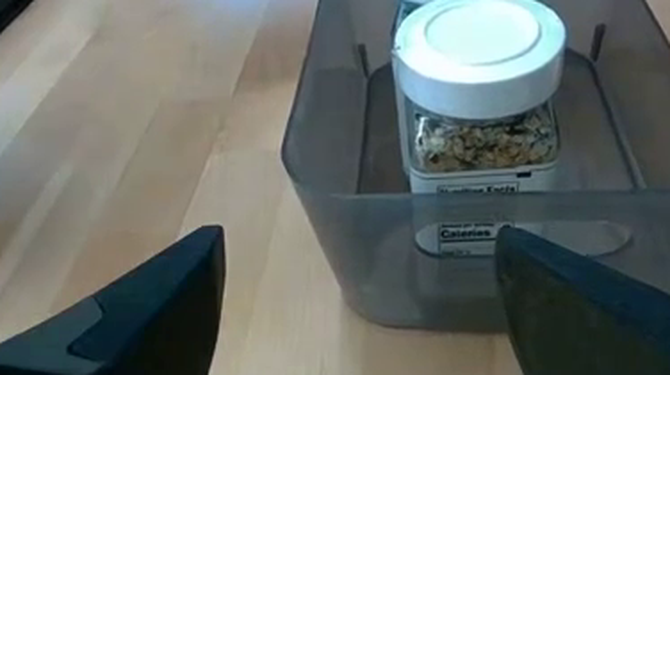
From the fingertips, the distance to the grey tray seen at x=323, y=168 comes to 112 mm.
